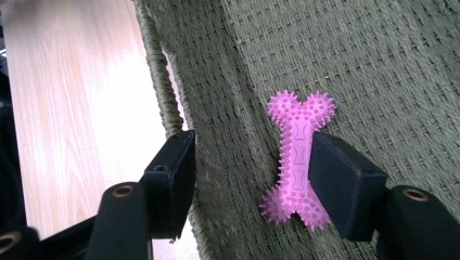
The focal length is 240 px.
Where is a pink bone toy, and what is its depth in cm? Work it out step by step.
Location: (297, 163)
Opposite edges: (295, 212), (303, 102)
Apparent span = √((303 - 295)² + (212 - 102)²) = 110 px
Actual span ≈ 9.3 cm
Depth = focal length × actual span / apparent span = 240 × 9.3 / 110 = 20.3 cm
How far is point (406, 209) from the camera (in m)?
0.060
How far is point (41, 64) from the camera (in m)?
0.316
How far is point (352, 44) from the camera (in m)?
0.235
